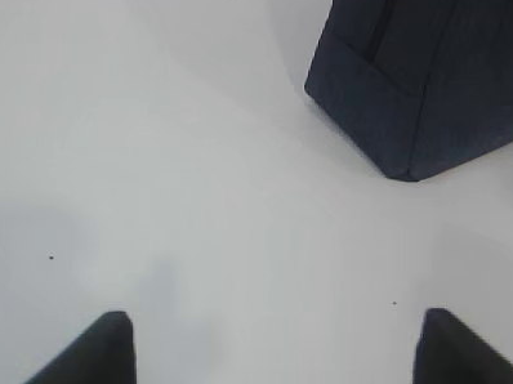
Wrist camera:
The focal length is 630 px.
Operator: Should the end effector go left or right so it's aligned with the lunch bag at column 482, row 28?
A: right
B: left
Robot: A
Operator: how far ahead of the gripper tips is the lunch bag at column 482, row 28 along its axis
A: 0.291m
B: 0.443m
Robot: A
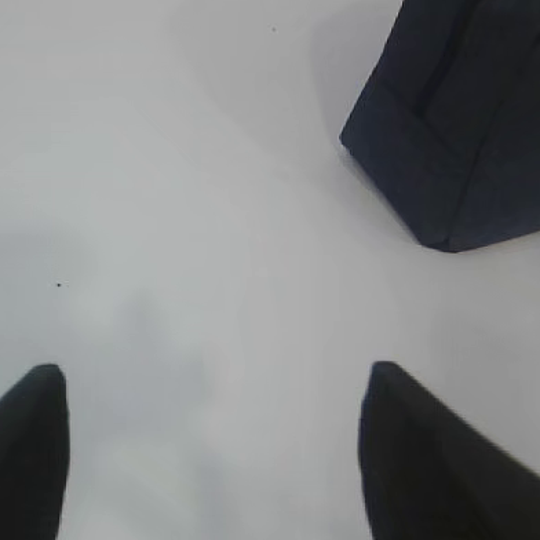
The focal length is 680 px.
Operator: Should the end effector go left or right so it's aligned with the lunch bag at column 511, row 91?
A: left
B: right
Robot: B
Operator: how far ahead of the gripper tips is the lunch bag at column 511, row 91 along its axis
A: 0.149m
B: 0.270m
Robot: B
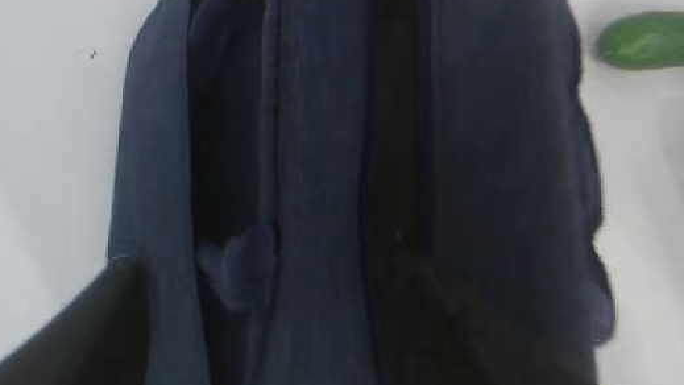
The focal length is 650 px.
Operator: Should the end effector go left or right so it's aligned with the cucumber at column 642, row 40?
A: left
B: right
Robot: B
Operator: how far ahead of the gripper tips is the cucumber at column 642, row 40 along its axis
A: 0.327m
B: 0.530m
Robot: A
